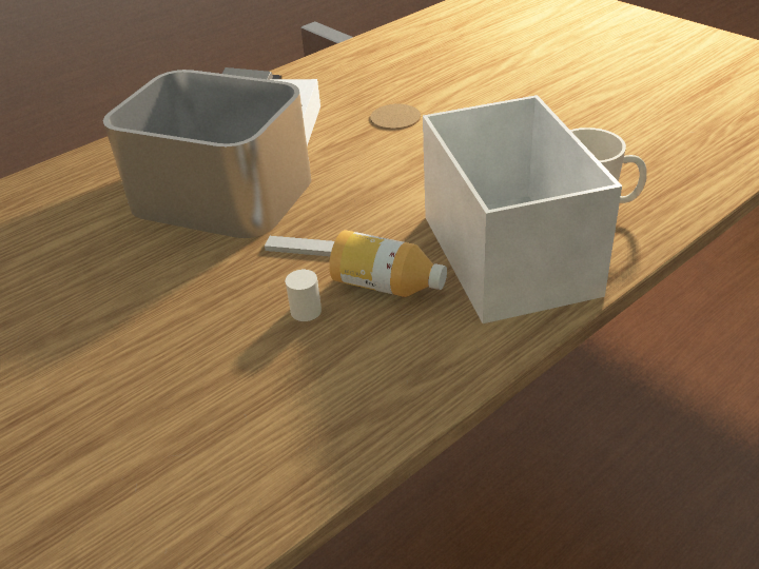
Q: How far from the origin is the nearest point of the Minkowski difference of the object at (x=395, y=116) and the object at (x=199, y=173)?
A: About 171 mm.
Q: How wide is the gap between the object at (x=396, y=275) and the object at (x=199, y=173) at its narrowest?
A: About 143 mm.
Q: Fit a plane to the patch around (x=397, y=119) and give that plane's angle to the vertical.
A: About 90 degrees.
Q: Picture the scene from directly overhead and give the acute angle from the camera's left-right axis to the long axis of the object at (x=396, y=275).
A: About 23 degrees.
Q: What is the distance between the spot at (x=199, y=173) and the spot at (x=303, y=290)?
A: About 249 mm.
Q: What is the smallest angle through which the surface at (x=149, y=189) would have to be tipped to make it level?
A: About 90 degrees.
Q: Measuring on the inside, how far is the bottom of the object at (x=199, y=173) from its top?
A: About 139 mm.
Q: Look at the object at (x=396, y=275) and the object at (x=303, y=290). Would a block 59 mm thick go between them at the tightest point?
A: Nope.
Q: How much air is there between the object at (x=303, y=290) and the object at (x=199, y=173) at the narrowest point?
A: About 162 mm.
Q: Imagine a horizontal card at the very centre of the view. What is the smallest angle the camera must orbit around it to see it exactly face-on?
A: About 50 degrees.
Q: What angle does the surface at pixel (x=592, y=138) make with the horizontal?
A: About 87 degrees.
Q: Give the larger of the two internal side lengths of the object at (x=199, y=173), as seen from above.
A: About 226 mm.
